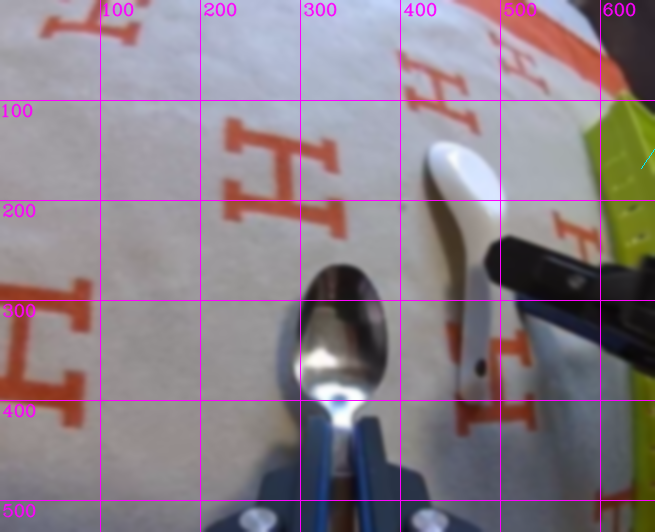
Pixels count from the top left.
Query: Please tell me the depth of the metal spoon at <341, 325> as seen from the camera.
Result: 13.5 centimetres
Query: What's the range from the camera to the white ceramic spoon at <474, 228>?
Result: 19.2 centimetres
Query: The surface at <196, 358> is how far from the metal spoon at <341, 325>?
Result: 4.6 centimetres
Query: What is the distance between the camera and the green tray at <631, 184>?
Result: 24.6 centimetres
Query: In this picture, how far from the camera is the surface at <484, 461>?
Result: 16.3 centimetres
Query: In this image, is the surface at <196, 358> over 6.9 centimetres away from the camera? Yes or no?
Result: yes
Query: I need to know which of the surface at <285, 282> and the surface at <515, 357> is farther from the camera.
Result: the surface at <515, 357>
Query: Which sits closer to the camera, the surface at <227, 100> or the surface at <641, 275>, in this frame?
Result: the surface at <641, 275>
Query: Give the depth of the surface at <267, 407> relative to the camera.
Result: 14.0 centimetres
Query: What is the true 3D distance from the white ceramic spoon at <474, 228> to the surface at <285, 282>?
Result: 8.8 centimetres
